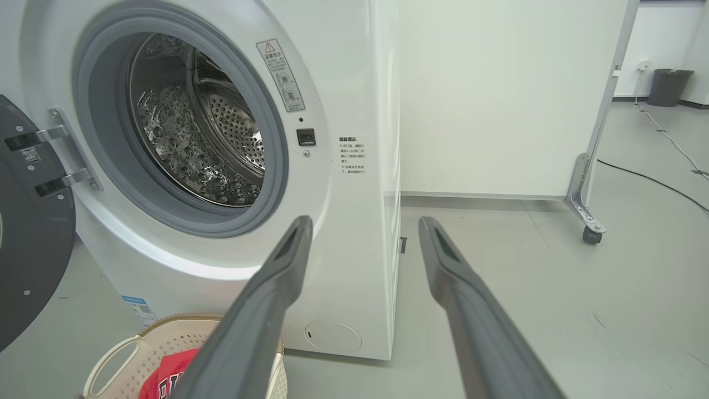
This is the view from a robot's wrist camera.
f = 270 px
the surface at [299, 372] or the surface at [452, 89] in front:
The surface at [299, 372]
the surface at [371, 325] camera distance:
16.8 inches
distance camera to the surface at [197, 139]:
26.0 inches
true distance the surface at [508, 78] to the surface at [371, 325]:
27.0 inches
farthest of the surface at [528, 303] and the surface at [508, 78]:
The surface at [508, 78]
